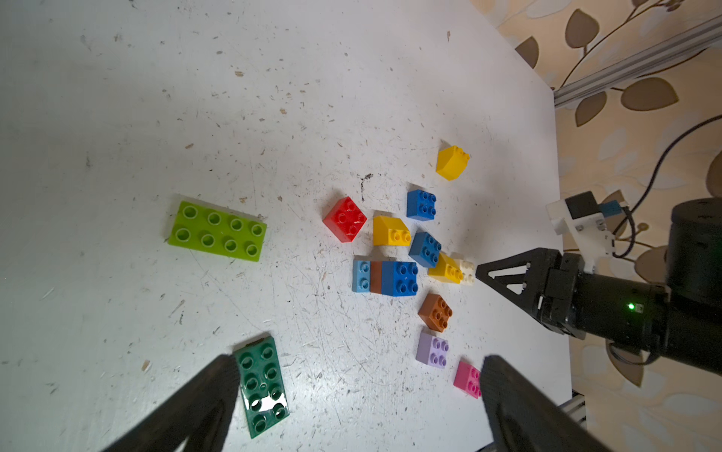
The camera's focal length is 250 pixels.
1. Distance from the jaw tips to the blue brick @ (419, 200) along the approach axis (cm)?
23.1 centimeters
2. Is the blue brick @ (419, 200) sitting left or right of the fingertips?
right
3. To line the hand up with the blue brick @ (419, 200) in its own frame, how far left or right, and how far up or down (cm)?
right by 7.5 centimeters / down by 2.6 centimeters
